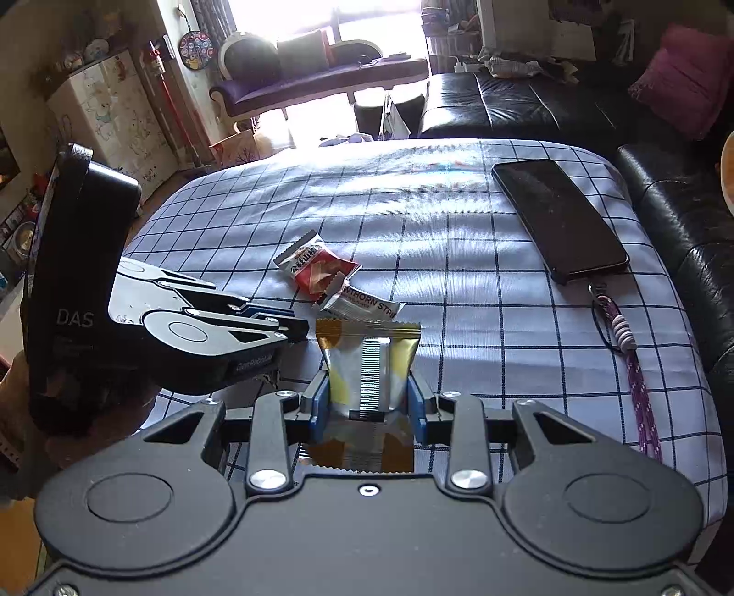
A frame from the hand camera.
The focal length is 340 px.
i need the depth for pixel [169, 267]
35.1 centimeters.

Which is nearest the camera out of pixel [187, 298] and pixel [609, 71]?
Pixel [187, 298].

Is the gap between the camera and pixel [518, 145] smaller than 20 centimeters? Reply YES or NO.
NO.

